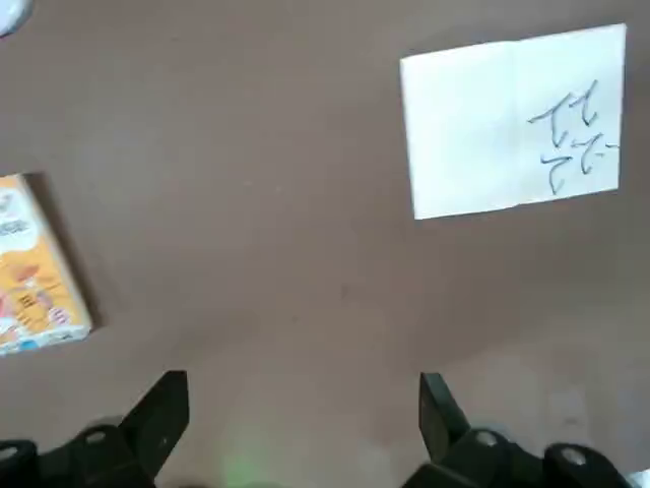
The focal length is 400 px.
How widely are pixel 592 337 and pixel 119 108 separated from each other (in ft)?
2.491

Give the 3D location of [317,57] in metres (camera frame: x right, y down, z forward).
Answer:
(-0.012, -0.243, 0.496)

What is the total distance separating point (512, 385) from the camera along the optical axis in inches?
24.78

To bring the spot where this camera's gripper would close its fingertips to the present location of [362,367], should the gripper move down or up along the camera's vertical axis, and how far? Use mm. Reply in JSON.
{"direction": "down", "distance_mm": 133}

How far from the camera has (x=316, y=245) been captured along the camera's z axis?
55.9cm

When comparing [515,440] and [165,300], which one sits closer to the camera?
[165,300]

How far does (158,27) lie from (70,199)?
256 millimetres

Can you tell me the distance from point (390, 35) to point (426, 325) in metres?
0.404

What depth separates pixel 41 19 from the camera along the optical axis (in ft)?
1.562

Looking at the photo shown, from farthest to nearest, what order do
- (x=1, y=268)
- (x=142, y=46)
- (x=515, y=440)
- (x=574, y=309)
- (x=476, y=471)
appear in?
(x=515, y=440)
(x=574, y=309)
(x=1, y=268)
(x=142, y=46)
(x=476, y=471)

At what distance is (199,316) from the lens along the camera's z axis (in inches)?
23.06

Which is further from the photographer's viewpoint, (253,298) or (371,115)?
(253,298)

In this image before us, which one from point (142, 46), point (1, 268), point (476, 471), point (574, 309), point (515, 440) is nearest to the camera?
point (476, 471)

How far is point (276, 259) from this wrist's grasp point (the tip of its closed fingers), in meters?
0.414

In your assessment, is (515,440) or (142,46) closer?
(142,46)

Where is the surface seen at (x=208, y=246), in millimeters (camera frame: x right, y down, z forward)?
(-167, -4, 557)

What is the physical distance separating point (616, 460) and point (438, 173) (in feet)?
1.968

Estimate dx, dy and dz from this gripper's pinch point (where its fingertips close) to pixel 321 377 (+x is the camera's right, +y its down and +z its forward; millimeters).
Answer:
(0, 150, 462)

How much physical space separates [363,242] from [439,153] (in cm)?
15.8

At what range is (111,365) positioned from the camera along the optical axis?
605 mm

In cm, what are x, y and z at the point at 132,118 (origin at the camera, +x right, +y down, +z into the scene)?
(-25.2, -17.1, 50.9)

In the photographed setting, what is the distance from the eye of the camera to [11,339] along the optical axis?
562 millimetres

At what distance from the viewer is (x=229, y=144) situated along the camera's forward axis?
52.0 centimetres

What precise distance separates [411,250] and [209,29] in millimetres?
389

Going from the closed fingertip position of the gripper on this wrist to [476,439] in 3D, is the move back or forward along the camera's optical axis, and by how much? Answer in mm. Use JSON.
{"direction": "back", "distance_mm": 60}

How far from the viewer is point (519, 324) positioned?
0.600m

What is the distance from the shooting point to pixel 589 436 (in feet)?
2.166
